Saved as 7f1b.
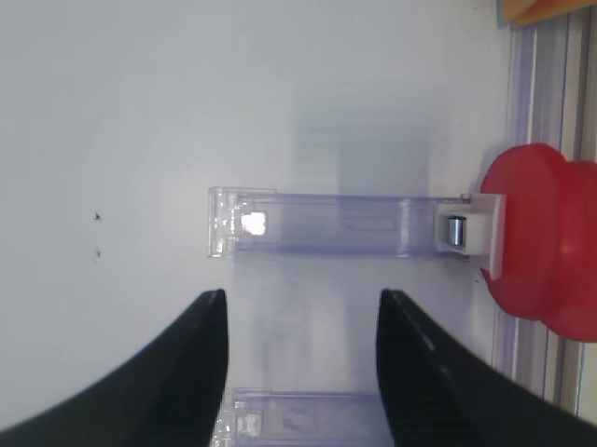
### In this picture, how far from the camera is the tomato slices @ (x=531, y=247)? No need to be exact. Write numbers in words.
nineteen centimetres

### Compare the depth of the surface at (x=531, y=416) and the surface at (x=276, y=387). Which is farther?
the surface at (x=276, y=387)

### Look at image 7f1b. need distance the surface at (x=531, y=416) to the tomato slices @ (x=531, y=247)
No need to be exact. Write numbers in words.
fifteen centimetres

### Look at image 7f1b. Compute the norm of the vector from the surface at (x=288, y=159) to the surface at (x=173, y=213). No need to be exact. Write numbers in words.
seven centimetres

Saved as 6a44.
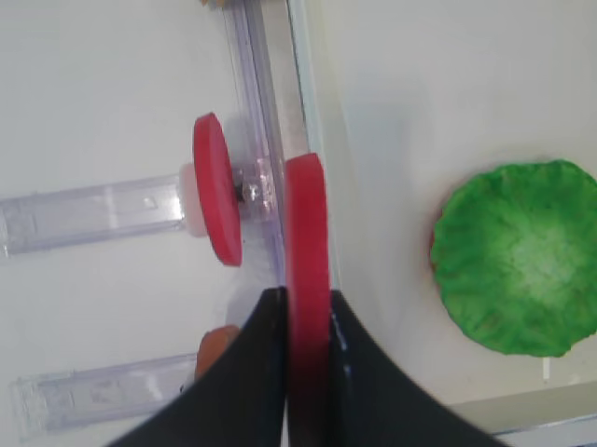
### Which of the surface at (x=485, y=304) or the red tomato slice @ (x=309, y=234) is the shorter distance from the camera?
the red tomato slice @ (x=309, y=234)

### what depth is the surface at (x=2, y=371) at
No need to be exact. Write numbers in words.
twenty-nine centimetres

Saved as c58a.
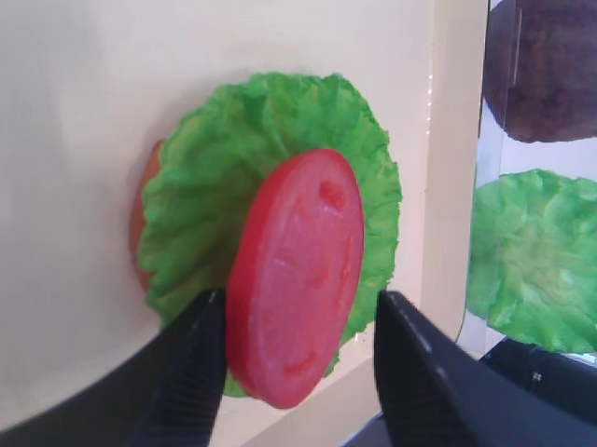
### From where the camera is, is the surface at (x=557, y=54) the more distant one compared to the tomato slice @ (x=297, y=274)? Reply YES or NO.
YES

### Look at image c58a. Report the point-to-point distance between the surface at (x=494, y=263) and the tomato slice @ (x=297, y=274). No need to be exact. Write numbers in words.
twenty-one centimetres

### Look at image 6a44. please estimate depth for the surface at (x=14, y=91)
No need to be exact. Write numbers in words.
twenty-eight centimetres

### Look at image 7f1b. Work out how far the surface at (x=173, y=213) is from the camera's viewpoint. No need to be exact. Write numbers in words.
twenty-six centimetres

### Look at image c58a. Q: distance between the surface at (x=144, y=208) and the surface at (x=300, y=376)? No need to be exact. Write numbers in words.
six centimetres

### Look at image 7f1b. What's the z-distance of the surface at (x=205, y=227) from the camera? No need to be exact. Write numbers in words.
twenty-six centimetres

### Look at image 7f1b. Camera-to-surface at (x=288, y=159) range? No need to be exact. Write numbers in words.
twenty-six centimetres

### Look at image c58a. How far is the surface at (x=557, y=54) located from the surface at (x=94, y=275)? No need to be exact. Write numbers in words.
twenty-three centimetres

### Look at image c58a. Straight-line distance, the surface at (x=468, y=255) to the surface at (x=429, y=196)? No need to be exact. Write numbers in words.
four centimetres

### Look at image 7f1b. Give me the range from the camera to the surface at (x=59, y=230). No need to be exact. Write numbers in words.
twenty-six centimetres

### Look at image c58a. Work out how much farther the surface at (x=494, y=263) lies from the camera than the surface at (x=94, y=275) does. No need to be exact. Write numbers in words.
fifteen centimetres

